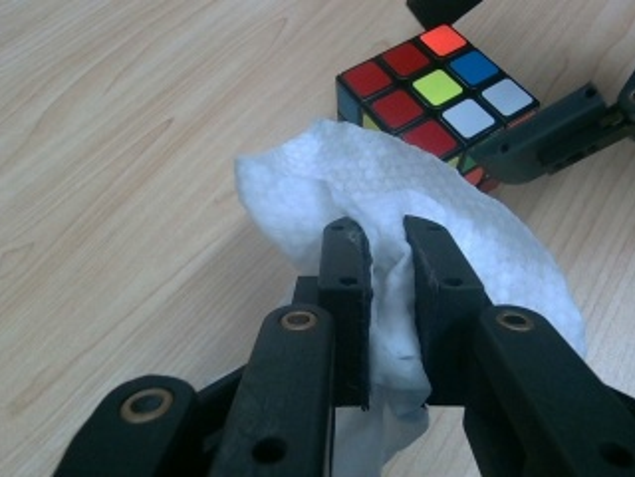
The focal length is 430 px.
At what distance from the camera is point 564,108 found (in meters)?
0.12

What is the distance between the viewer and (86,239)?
0.21m

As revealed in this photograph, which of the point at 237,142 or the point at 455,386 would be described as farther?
the point at 237,142

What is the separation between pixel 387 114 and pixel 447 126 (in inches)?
0.85

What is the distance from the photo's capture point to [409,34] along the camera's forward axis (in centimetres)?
25.4

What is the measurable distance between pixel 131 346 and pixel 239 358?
46 millimetres

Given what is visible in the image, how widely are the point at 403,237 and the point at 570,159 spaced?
79mm

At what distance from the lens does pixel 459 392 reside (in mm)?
79

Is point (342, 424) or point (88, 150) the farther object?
point (88, 150)

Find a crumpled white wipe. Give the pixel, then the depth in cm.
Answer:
(368,173), 11.6 cm

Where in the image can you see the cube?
(431, 90)

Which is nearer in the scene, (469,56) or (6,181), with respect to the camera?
(469,56)

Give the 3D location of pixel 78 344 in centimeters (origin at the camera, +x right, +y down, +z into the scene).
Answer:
(-10.0, 4.4, 18.4)

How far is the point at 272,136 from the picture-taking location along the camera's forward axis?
22.6 centimetres

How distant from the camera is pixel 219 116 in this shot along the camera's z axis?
235 mm

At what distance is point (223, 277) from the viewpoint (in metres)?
0.19

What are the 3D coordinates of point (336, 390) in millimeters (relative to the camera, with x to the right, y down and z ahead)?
(4, 28, 80)

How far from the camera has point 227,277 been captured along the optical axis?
19.2 cm

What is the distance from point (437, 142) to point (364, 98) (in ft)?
0.11
